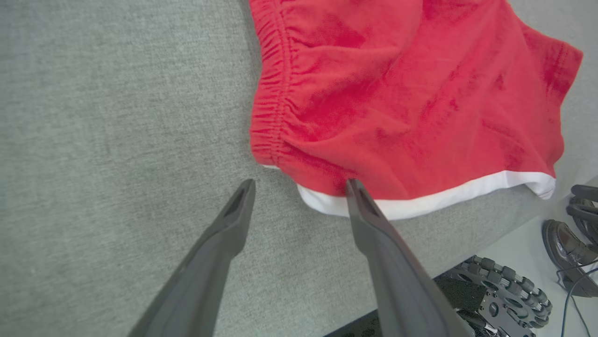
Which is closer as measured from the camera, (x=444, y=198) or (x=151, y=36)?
(x=151, y=36)

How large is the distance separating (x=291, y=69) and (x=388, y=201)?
0.296 ft

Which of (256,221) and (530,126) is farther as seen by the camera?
(530,126)

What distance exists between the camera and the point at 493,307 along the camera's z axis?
357 mm

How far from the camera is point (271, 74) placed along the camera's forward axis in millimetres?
105

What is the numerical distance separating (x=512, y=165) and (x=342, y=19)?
17.3cm

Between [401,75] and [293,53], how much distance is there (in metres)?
0.077

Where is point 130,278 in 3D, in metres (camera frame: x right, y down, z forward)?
(-0.075, 0.052, 0.097)

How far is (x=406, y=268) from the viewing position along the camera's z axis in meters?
0.061

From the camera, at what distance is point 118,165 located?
0.319 feet

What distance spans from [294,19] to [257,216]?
0.096m

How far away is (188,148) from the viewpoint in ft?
0.345

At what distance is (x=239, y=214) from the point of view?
8.0cm

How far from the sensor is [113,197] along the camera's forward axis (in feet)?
0.315

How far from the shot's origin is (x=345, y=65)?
0.354ft

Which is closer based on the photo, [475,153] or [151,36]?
[151,36]

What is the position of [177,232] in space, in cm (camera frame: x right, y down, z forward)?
(-5.6, 3.3, 10.3)

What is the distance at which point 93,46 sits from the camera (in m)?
0.099

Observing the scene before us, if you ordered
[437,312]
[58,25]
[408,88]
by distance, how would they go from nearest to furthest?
[437,312] < [58,25] < [408,88]

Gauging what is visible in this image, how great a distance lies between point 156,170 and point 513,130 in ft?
0.784

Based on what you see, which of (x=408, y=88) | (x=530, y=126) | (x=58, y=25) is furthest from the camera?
(x=530, y=126)

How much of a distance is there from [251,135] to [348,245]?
0.084m

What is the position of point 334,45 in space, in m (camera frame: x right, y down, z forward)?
(0.018, -0.058, 0.110)
